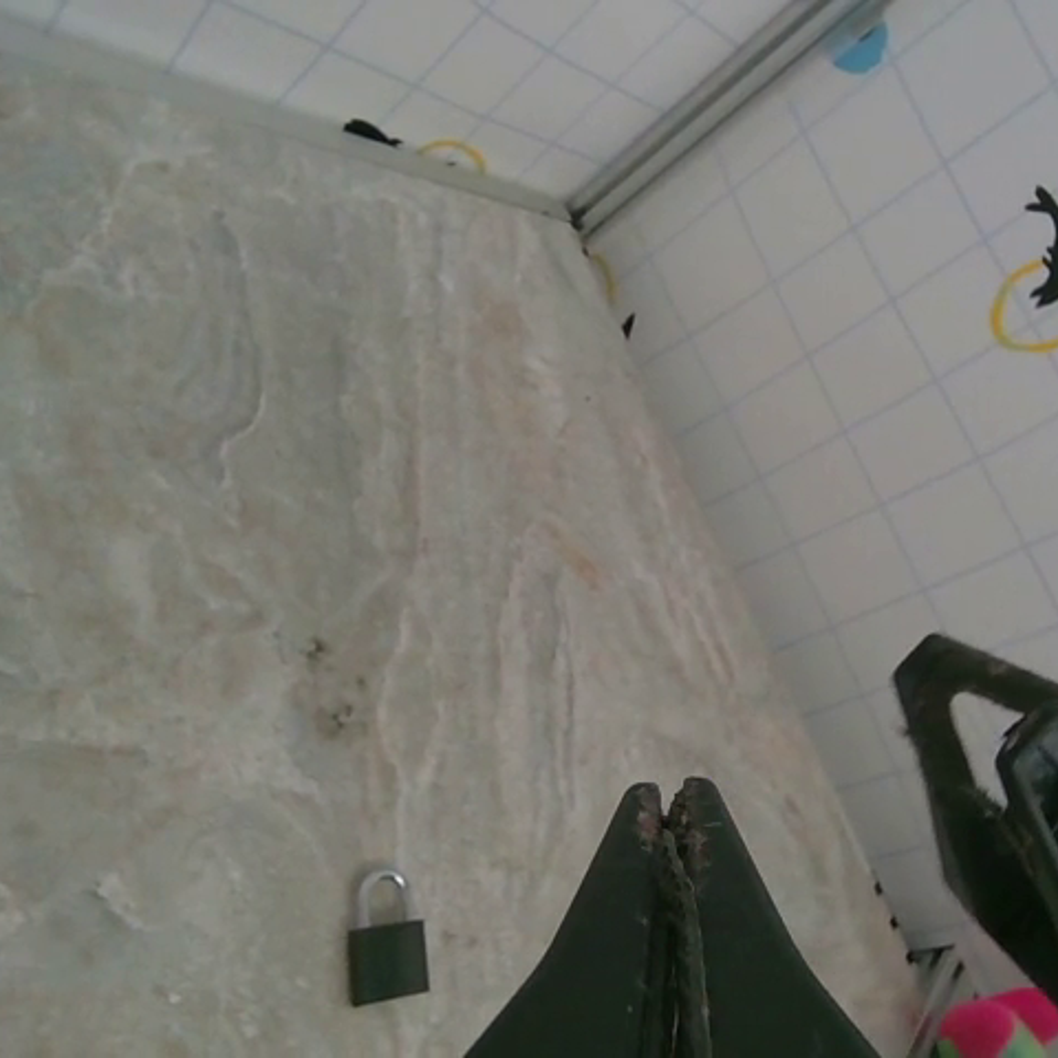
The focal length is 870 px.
The padlock width?
Approximately 30 mm.
What would the padlock measure tip to tip?
Around 50 mm, longest side.
What distance is there between the plush toy located at x=1003, y=1026 and the padlock located at x=386, y=959?
Approximately 478 mm.
Need the farther of the plush toy and the padlock from the camera.
Probably the plush toy.
